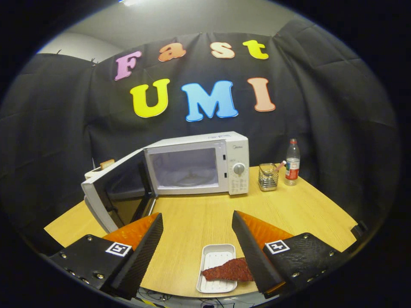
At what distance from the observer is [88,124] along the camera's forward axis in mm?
806

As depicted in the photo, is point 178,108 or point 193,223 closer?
point 193,223

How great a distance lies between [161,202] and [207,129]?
1.991 feet

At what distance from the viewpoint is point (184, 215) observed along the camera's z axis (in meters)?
0.416

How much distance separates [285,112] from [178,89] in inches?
30.05

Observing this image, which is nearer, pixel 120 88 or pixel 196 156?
pixel 196 156

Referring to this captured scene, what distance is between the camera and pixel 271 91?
82.6 cm

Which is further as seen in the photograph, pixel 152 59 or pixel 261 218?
pixel 152 59

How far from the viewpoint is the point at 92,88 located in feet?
2.512

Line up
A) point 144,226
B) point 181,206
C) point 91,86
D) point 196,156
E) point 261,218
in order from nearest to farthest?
point 144,226, point 261,218, point 181,206, point 196,156, point 91,86

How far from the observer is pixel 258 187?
54.3 cm

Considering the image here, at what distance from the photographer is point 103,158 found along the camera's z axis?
898 millimetres

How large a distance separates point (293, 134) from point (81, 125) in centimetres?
156.7

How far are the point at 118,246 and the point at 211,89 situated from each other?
38.62 inches

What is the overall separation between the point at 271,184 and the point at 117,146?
1.025m

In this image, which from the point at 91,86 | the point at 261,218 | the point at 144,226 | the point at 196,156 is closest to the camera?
the point at 144,226

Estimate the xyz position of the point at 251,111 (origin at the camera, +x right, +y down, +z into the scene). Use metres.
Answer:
(0.312, -0.330, 0.873)

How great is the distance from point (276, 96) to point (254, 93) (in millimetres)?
171

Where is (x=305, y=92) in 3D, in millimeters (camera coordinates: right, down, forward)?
(674, -478, 661)

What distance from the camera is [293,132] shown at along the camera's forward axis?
2.751ft

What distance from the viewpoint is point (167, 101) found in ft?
2.869

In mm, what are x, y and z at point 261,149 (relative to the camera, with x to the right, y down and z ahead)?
(383, -34, 900)

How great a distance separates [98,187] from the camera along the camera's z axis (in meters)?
0.194
